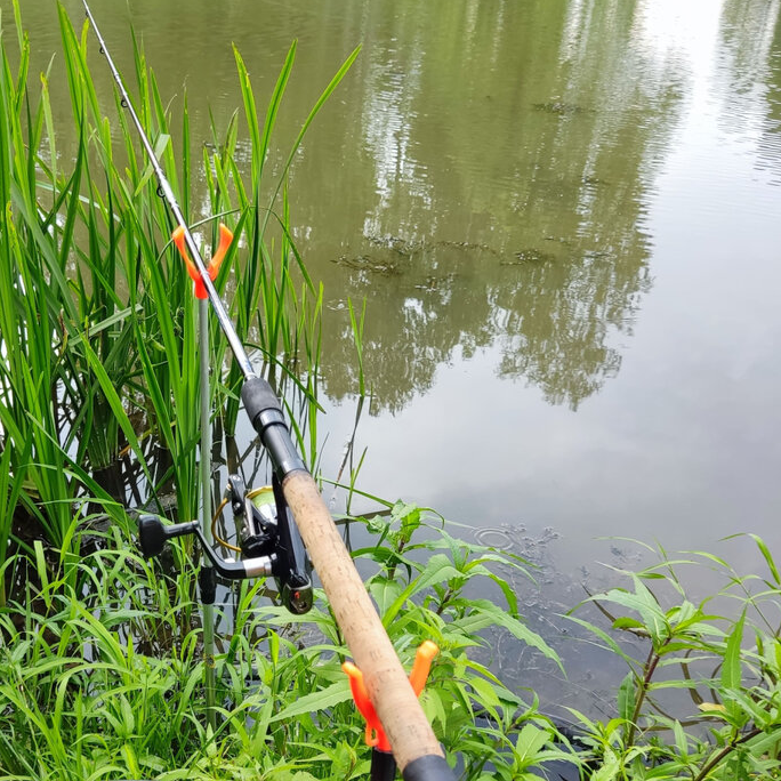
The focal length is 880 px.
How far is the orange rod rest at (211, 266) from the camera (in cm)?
110.7
